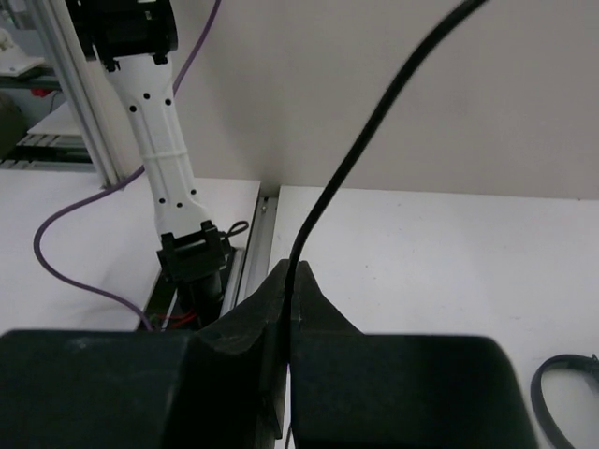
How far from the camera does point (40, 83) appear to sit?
1.093m

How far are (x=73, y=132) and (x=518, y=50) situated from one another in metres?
0.975

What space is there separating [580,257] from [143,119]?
2.341ft

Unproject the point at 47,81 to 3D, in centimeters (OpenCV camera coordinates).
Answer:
(-78.1, -42.0, 108.9)

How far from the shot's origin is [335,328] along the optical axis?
80 millimetres

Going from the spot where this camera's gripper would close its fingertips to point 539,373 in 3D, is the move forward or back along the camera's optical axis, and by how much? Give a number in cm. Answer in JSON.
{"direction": "forward", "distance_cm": 30.8}

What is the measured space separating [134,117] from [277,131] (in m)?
0.338

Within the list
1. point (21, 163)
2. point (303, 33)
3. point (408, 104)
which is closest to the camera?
point (303, 33)

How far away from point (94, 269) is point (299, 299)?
1.940 ft

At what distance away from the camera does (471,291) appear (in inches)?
22.53

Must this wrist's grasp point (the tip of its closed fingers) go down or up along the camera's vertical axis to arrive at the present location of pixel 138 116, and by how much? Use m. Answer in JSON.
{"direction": "up", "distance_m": 0.127}

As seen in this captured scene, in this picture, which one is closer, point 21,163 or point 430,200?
point 430,200

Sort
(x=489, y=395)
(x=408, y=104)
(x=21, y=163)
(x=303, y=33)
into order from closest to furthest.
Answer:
(x=489, y=395), (x=303, y=33), (x=408, y=104), (x=21, y=163)

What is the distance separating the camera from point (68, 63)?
0.586 m

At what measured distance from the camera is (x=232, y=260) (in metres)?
0.609

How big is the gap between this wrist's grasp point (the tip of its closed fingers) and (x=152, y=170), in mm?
308

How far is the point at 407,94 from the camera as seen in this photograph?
625 millimetres

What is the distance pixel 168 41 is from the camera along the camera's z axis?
14.24 inches

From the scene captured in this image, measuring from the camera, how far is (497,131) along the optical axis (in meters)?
0.663

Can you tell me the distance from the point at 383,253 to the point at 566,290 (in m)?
0.292

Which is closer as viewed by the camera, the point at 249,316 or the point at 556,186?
the point at 249,316

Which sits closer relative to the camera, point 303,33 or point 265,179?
point 303,33

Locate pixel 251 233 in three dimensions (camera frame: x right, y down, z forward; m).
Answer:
(-0.102, 0.021, 0.669)

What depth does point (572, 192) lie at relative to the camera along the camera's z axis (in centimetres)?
74.7

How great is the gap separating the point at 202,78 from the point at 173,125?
0.270 meters

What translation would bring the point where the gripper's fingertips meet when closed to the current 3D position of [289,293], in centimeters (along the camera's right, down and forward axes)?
(0.1, 0.1, -4.4)

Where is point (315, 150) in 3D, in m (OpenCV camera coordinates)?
(0.016, -0.137, 0.704)
